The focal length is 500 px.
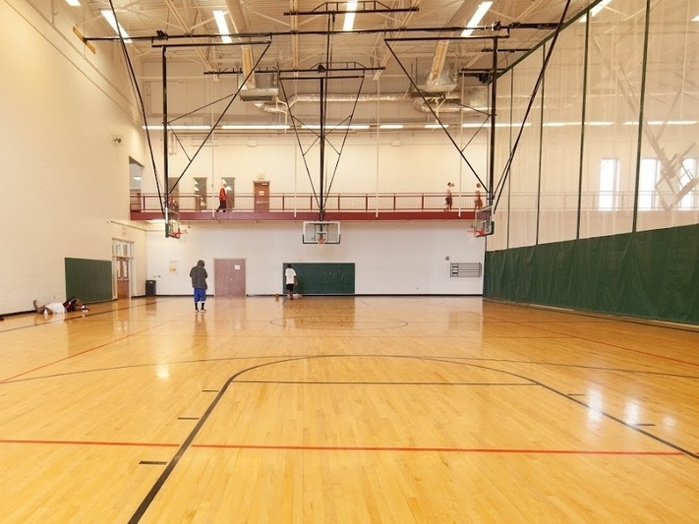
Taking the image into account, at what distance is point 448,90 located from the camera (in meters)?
21.4

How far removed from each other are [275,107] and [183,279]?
9.17 metres

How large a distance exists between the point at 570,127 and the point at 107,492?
16.3m

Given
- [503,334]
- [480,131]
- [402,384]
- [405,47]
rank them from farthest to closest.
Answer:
[480,131] > [405,47] > [503,334] > [402,384]

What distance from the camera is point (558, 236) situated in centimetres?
1675

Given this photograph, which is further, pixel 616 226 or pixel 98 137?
pixel 98 137

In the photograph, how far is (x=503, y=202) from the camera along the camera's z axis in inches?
825

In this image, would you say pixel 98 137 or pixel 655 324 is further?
pixel 98 137

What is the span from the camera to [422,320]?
13327mm

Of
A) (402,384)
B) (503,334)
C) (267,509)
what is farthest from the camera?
(503,334)

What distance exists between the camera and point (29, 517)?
2182mm

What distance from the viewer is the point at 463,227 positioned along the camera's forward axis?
83.2ft

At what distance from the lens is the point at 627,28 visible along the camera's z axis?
1389 cm

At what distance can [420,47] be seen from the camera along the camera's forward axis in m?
20.6

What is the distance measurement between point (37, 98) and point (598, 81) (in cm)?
1558

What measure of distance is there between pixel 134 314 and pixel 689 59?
48.0ft

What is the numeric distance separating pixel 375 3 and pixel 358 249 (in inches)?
442

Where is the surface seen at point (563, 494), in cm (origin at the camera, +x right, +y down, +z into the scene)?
(117, 131, 286)

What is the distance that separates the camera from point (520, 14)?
18.8 meters

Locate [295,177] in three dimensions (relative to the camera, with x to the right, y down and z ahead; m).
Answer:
(-2.75, -3.91, 24.02)

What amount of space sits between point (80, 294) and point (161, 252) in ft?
25.8

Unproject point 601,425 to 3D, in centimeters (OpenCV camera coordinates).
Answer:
(200, 135, 427)

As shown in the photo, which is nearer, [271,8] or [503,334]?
[503,334]
